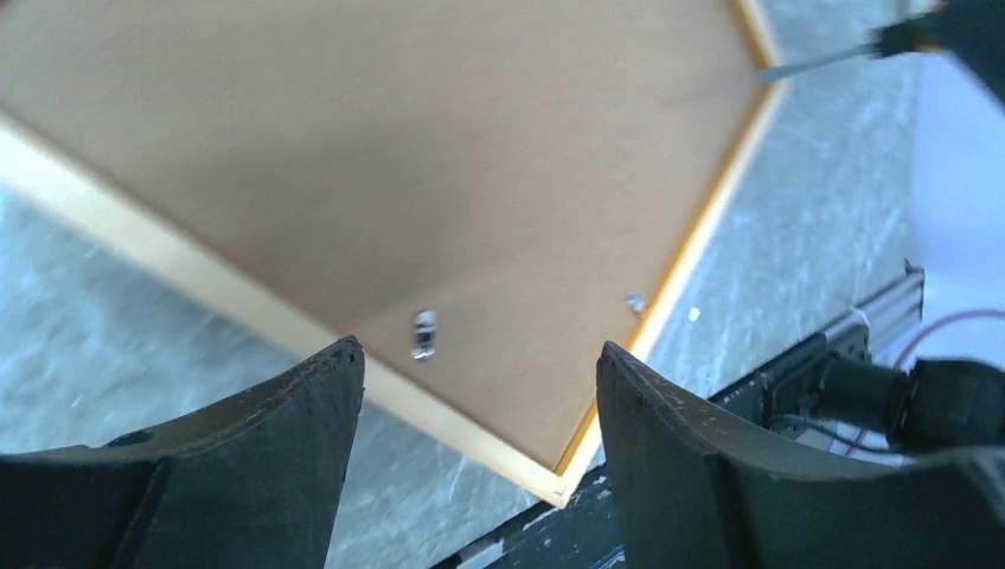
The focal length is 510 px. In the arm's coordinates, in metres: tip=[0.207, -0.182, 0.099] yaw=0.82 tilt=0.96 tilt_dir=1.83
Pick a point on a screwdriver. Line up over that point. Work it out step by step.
Screwdriver: at (961, 29)
Going straight down, the gripper lands at: (372, 310)
Offset right in the picture ~ 0.151 m
Offset up in the picture ~ 0.103 m
Picture right, in the arm's axes = (cos(yaw), sin(yaw)) = (cos(0.82), sin(0.82)) = (0.682, 0.731)
Picture up, in the arm's axes = (-sin(yaw), cos(yaw)) = (-0.731, 0.682)
Move = offset right * picture right + offset up * picture up = 0.151 * (0.682, 0.731) + 0.103 * (-0.731, 0.682) = (0.028, 0.181) m
Target = tip + move = (0.207, -0.182) + (0.028, 0.181) = (0.235, -0.001) m
Distance to move = sqrt(0.028**2 + 0.181**2) = 0.183 m
Lined up before the move (within 0.02 m)? 0.183 >= 0.02, so no
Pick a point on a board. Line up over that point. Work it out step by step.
Board: at (357, 162)
Going straight down, the gripper lands at: (372, 310)
Offset right in the picture ~ -0.006 m
Offset up in the picture ~ 0.060 m
Picture right, in the arm's axes = (cos(yaw), sin(yaw)) = (cos(0.82), sin(0.82)) = (0.682, 0.731)
Picture up, in the arm's axes = (-sin(yaw), cos(yaw)) = (-0.731, 0.682)
Move = offset right * picture right + offset up * picture up = -0.006 * (0.682, 0.731) + 0.060 * (-0.731, 0.682) = (-0.048, 0.037) m
Target = tip + move = (0.207, -0.182) + (-0.048, 0.037) = (0.159, -0.145) m
Distance to move = sqrt((-0.048)**2 + 0.037**2) = 0.061 m
Lined up before the move (within 0.02 m)? 0.061 >= 0.02, so no
